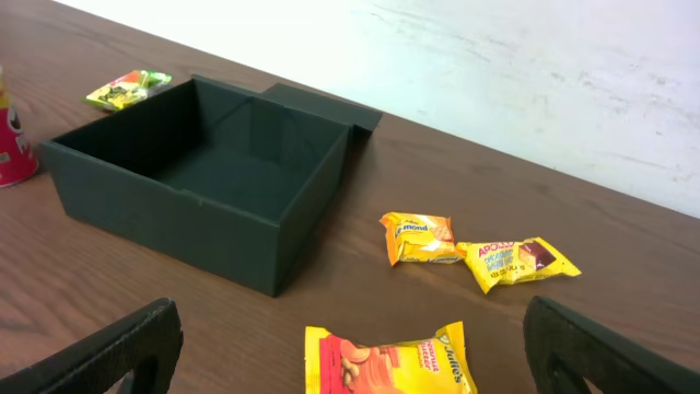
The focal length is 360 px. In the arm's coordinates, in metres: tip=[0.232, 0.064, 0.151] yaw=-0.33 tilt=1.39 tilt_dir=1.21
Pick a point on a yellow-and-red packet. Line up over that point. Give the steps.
Yellow-and-red packet: at (391, 361)
Going straight down, the gripper lands: below the image
Gap right in the image ≈ 0.049 m
Gap up in the image ≈ 0.067 m
Image right, in the arm's axes = (cos(yaw), sin(yaw)) = (cos(-0.33), sin(-0.33)) = (0.946, -0.324)
Image up, in the arm's axes = (-sin(yaw), cos(yaw)) = (0.324, 0.946)
Move = gap right × image right + gap up × image up = 0.049 × (0.946, -0.324) + 0.067 × (0.324, 0.946) = (0.068, 0.048) m
Target = tip + move = (0.232, 0.064) + (0.068, 0.048) = (0.300, 0.112) m
Length of the move = √(0.068² + 0.048²) = 0.083 m
Lined up to begin with (within 0.02 m)? 0.083 ≥ 0.02, so no
